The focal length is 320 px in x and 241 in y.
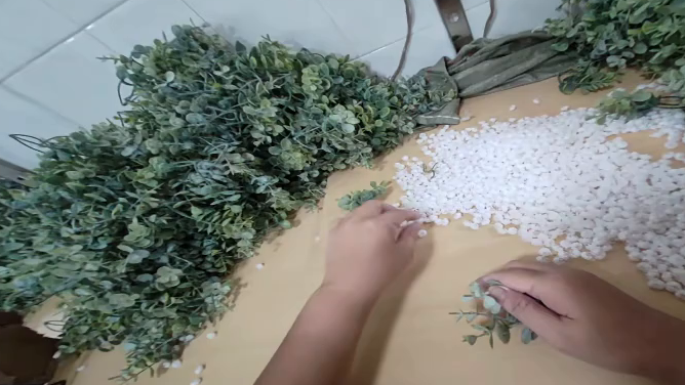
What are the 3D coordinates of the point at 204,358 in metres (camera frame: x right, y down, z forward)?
(-0.166, 0.272, 0.424)

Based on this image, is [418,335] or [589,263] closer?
[589,263]

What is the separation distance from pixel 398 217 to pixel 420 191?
109 millimetres

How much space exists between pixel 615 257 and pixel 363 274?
200 mm

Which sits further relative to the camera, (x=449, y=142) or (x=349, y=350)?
(x=449, y=142)

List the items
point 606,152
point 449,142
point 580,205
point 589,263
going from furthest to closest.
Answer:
point 449,142
point 606,152
point 580,205
point 589,263

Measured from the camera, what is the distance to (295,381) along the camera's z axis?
210 millimetres

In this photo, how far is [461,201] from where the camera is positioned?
333 mm

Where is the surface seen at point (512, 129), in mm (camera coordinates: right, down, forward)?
(206, -103, 367)

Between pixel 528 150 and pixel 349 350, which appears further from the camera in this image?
pixel 528 150

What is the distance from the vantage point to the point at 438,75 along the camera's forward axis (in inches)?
18.17

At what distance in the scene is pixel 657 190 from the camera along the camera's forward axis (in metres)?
0.224

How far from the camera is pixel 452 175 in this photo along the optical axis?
1.209ft

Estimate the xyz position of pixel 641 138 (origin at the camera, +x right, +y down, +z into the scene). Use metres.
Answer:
(0.292, -0.072, 0.270)

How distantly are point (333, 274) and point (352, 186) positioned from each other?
0.788 feet

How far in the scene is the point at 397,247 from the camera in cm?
26.9

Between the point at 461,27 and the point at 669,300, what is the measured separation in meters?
0.497

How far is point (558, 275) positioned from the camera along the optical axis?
17.3cm

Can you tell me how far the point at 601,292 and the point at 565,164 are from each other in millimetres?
194

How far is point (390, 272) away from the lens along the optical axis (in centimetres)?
25.8

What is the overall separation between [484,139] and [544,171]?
0.324 feet

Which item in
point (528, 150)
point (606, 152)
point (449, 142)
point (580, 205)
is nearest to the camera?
point (580, 205)

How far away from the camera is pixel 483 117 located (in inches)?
16.79
